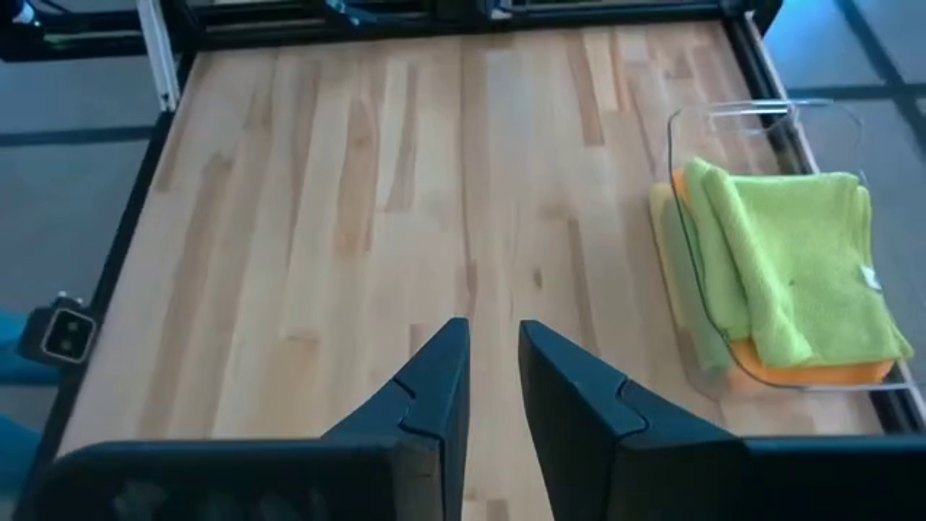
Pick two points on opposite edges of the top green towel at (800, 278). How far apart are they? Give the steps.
Actual span ~ 15.6 cm
Endpoints: (784, 177), (815, 366)
Apparent span = sqrt((815 - 784)**2 + (366 - 177)**2) = 192 px
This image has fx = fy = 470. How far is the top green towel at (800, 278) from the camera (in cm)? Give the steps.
Depth = focal length * actual span / apparent span = 470 * 15.6 / 192 = 38.2 cm
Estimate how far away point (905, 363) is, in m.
0.406
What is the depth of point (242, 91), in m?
0.615
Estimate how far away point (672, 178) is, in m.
0.430
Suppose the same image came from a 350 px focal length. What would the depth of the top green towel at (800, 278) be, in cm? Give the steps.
Depth = focal length * actual span / apparent span = 350 * 15.6 / 192 = 28.4 cm
